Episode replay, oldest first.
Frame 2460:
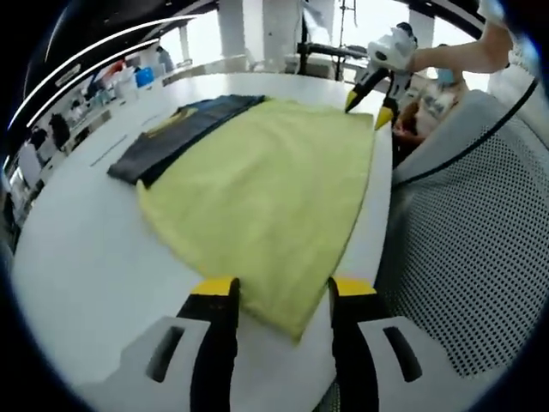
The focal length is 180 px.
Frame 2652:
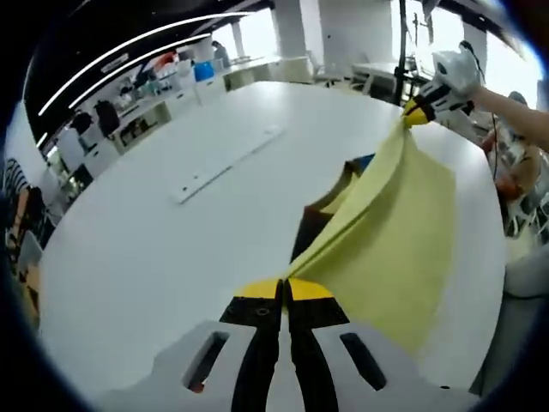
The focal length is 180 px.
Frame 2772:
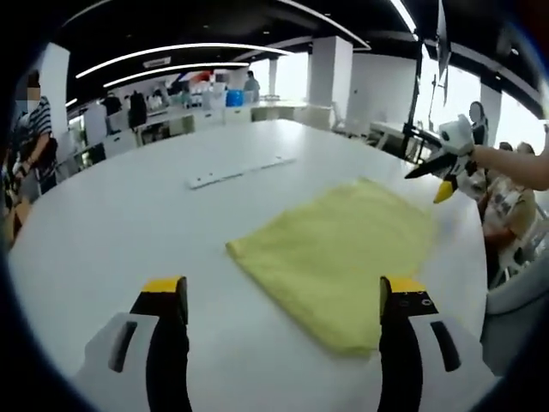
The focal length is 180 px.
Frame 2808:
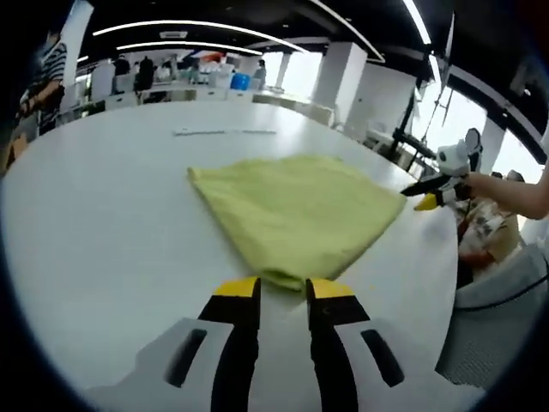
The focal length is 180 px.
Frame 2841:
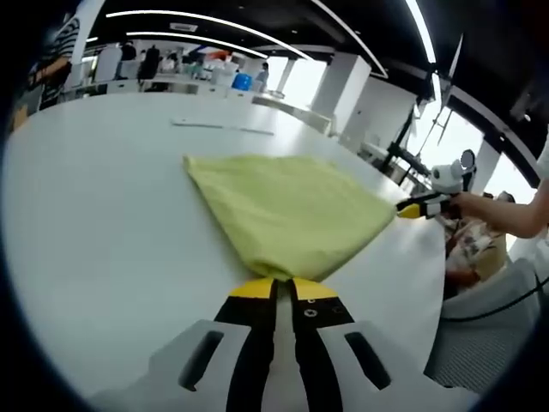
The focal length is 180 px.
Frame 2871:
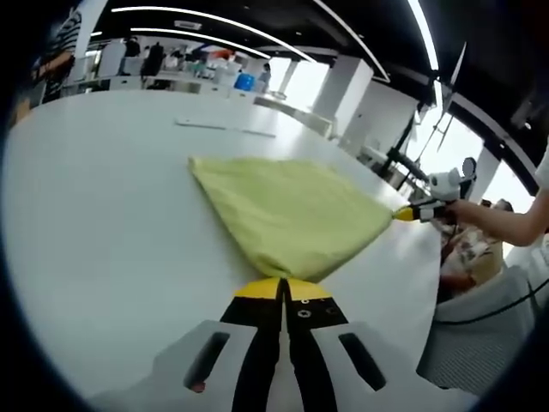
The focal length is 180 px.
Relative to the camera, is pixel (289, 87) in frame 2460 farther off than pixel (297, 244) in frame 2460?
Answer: Yes
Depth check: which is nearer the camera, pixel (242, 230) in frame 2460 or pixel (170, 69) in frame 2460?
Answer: Pixel (242, 230) in frame 2460
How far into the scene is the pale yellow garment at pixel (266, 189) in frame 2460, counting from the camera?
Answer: 0.185 m
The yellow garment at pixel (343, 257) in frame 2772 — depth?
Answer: 0.220 m
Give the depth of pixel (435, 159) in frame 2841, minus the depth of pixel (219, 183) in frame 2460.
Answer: 2.302 m
